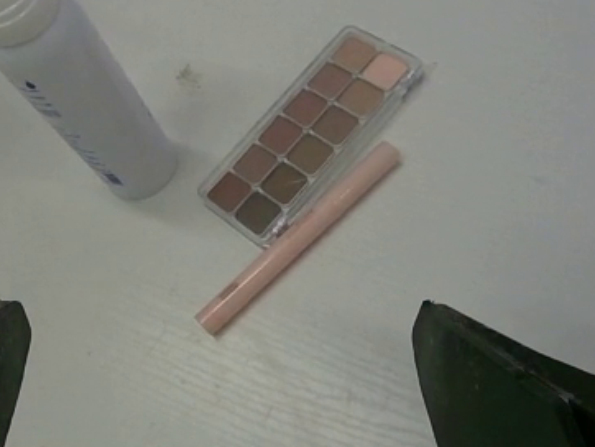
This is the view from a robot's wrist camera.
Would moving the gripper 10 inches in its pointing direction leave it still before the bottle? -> No.
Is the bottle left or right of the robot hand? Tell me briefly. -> In this image, the bottle sits on the gripper's left.
